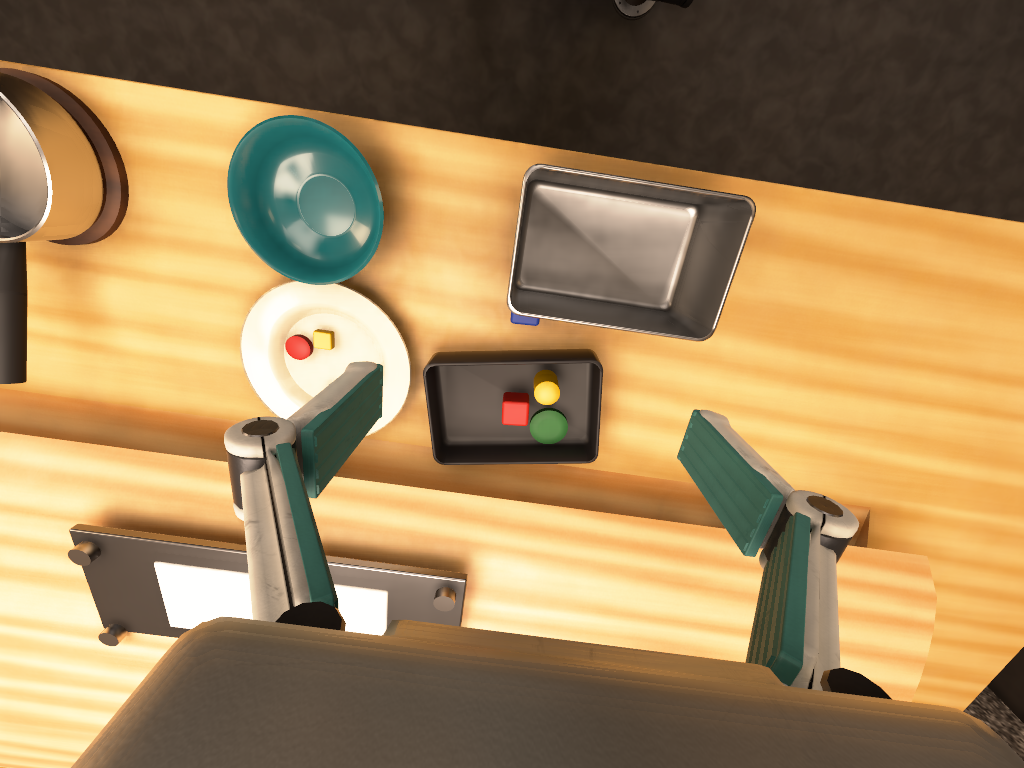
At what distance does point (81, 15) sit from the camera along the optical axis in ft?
2.896

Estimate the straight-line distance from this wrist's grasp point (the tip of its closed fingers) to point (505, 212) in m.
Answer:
0.216

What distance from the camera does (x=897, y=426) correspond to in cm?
38.8

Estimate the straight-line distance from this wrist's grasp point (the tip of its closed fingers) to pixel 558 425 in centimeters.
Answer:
21.7

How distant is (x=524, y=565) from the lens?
1.121 feet

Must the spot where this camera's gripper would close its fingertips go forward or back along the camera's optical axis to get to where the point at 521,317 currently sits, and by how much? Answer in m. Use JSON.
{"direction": "forward", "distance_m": 0.162}

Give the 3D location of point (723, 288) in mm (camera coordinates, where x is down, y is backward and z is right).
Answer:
(-61, -264, 136)

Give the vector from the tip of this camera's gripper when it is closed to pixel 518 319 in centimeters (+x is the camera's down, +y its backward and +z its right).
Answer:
(-6.6, -16.3, -0.5)

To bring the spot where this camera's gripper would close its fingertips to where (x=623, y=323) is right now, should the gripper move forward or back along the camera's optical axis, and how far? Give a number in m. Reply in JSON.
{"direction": "forward", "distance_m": 0.109}

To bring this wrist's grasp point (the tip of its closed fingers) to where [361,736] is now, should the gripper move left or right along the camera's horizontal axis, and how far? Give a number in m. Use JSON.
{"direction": "left", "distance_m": 0.024}

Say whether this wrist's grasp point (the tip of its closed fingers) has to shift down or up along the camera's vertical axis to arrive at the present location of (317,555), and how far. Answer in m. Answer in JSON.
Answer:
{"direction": "down", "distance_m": 0.019}

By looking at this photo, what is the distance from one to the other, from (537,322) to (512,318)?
21mm

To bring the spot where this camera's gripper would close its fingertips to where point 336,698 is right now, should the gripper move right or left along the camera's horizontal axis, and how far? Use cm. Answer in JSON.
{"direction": "left", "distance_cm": 2.7}

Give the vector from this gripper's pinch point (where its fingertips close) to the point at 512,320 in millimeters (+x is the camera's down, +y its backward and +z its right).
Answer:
(-66, -164, -9)

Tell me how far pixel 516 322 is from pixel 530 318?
0.039 ft

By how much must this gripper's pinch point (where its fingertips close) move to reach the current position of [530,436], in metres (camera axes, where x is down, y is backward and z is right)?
(0.037, -0.229, 0.008)

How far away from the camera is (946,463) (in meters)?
0.402

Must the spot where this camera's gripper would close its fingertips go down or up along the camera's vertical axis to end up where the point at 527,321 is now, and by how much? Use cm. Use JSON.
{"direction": "up", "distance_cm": 6.5}

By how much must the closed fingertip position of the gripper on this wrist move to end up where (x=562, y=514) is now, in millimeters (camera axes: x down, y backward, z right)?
(98, -181, 34)
